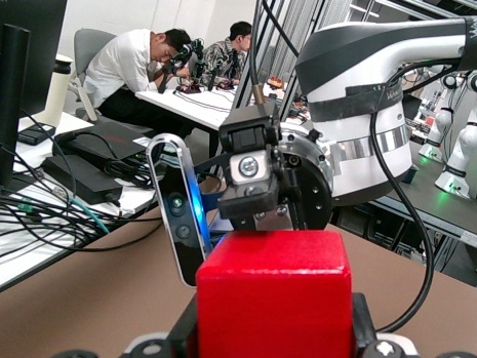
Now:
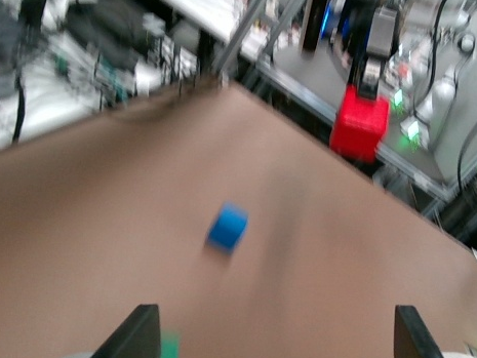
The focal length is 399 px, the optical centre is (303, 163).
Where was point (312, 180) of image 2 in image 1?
hidden
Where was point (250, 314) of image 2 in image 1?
out of view
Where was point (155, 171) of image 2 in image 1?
[127, 318]
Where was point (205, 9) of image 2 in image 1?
[212, 112]
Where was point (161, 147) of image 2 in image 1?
[139, 283]
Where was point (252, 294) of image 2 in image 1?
out of view
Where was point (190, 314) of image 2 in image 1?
out of view
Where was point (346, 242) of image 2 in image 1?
hidden
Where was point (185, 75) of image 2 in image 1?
hidden
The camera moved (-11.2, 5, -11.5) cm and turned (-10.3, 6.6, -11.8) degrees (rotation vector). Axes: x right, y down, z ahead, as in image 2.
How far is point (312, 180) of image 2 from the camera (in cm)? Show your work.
Same point in image 1: hidden, so can't triangulate
Depth by eye ≈ 113.0 cm
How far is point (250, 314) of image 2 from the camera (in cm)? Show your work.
Same point in image 1: out of view, so can't triangulate
Depth by eye ≈ 59.5 cm
